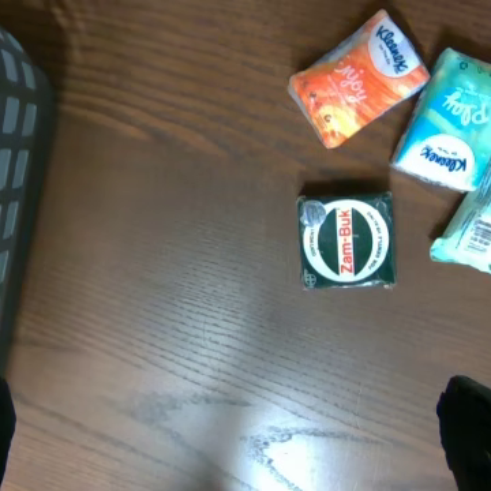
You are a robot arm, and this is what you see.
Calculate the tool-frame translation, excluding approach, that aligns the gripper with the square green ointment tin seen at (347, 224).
Right 0.083 metres / down 0.044 metres.
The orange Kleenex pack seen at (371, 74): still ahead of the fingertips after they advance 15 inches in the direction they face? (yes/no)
No.
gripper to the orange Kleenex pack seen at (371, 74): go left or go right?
Right.
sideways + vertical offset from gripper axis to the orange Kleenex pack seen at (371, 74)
Right 0.091 metres / up 0.048 metres.
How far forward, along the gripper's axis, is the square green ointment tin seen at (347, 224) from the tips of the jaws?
Roughly 0.199 metres.
